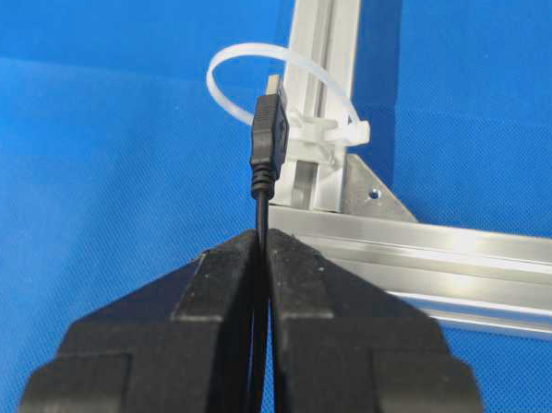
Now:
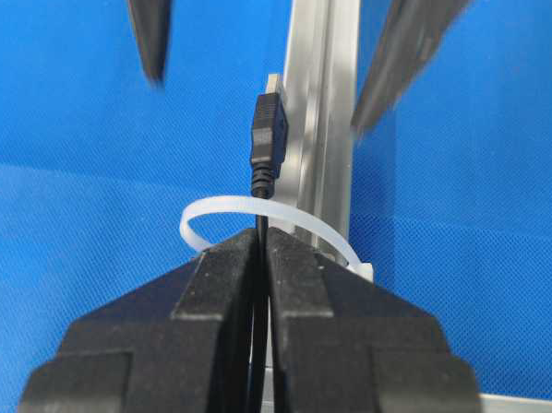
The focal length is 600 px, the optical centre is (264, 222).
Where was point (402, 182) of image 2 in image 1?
[403, 75]
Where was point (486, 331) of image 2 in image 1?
[478, 201]
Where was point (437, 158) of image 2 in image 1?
[436, 53]
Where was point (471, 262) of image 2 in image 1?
[466, 143]
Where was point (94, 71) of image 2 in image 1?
out of view
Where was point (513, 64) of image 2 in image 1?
out of view
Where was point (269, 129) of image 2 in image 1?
moved
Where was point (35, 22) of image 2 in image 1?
out of view
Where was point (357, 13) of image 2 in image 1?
out of view
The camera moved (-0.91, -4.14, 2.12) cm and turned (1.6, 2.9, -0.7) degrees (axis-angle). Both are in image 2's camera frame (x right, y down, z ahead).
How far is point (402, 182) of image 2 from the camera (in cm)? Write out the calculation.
Match in image 1: (403, 75)
Lens distortion: small
Corrected for the turn = (403, 75) rotated by (-1.6, -2.9, 0.7) degrees = (372, 96)
Disparity in y = 96 - 182 = -86 px
Pixels from centre = 96 - 222 = -126 px
Depth = (focal length * move down - pixels from centre * move ahead) / disparity = (600 * (-4.14) - (-126) * 2.12) / (-86) = (-2484 - (-267.12)) / (-86) = -2216.88 / (-86) = 25.8 cm
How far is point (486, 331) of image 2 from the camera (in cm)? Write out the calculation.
Match in image 1: (478, 201)
Lens distortion: small
Corrected for the turn = (478, 201) rotated by (-1.6, -2.9, 0.7) degrees = (444, 220)
Disparity in y = 220 - 331 = -111 px
Pixels from centre = 220 - 222 = -2 px
Depth = (focal length * move down - pixels from centre * move ahead) / disparity = (600 * (-4.14) - (-2) * 2.12) / (-111) = (-2484 - (-4.24)) / (-111) = -2479.76 / (-111) = 22.3 cm
